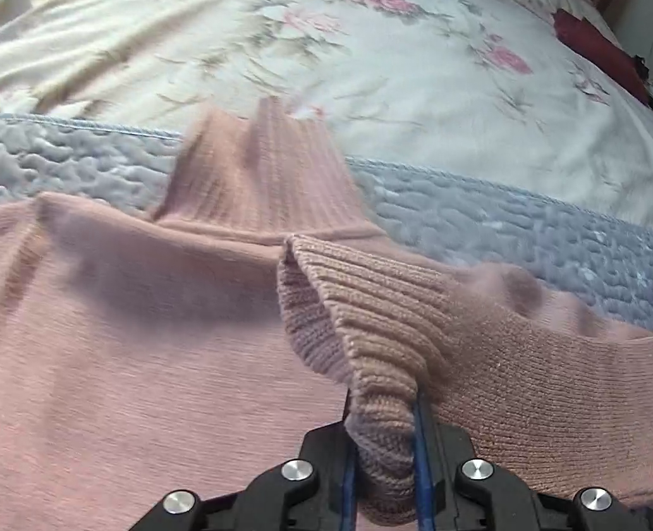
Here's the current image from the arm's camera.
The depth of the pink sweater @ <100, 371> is 18.8 centimeters.
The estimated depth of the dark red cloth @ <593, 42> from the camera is 75.3 centimeters.
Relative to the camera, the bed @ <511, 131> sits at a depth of 40.7 centimeters.
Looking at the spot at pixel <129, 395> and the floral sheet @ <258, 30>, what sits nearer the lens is the spot at pixel <129, 395>.
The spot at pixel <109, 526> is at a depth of 14.0 centimeters.
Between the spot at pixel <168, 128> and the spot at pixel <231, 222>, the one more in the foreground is the spot at pixel <231, 222>.
